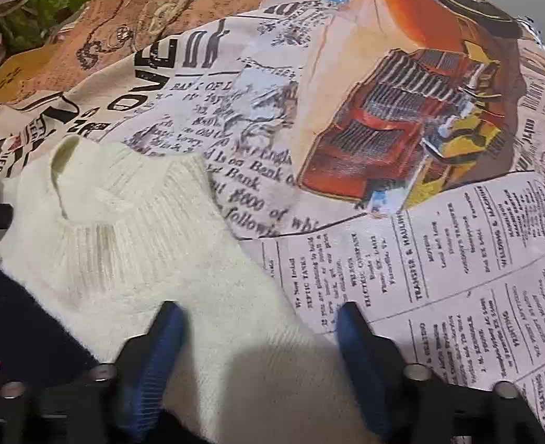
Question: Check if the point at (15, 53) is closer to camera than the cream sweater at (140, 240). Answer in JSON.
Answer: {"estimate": false}

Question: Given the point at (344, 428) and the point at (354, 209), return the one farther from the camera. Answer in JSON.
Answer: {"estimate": "point at (354, 209)"}

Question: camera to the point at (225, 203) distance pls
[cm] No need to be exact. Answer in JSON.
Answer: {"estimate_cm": 15}

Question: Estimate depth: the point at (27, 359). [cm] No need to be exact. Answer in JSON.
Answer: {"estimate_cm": 12}

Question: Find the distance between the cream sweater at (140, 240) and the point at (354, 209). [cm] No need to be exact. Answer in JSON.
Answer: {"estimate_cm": 10}

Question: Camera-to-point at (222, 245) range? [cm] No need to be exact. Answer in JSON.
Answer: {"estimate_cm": 13}

